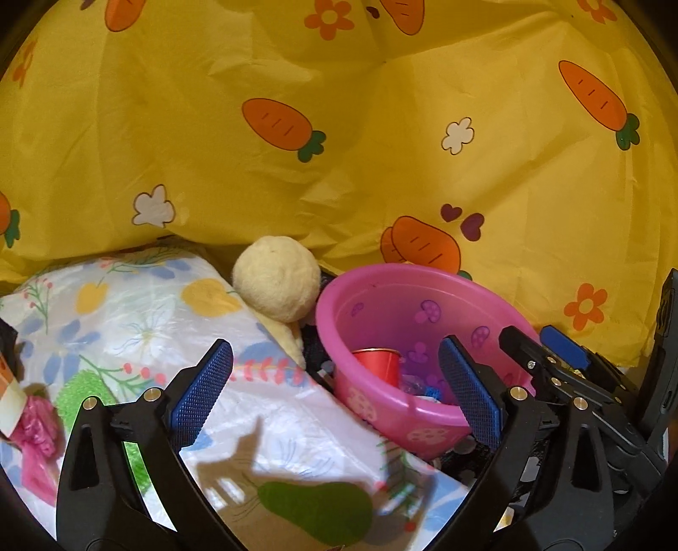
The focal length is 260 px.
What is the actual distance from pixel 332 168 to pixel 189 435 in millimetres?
495

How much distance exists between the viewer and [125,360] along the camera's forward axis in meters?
0.18

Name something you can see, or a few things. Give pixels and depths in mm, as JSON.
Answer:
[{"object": "cream plush toy", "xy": [278, 284], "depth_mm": 357}]

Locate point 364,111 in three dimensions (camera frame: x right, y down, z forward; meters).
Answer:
(0.055, -0.307, 0.430)

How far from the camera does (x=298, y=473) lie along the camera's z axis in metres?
0.15

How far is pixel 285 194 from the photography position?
47.3 cm

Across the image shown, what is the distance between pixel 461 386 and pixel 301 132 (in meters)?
0.45

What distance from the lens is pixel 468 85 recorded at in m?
0.30

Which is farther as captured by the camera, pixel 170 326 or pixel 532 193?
pixel 532 193

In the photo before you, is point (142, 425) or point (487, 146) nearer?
point (142, 425)

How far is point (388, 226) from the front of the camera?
0.46 m

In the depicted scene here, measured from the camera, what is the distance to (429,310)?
347 mm

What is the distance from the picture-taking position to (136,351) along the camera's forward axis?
196mm

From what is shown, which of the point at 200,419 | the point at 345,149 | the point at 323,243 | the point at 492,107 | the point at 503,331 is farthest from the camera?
the point at 323,243

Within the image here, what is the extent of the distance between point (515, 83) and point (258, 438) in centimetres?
54.9

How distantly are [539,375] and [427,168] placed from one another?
36.9cm

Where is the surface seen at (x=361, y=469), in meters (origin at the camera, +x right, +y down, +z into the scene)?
(0.021, 0.157, 0.159)

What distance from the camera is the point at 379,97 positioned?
1.355ft
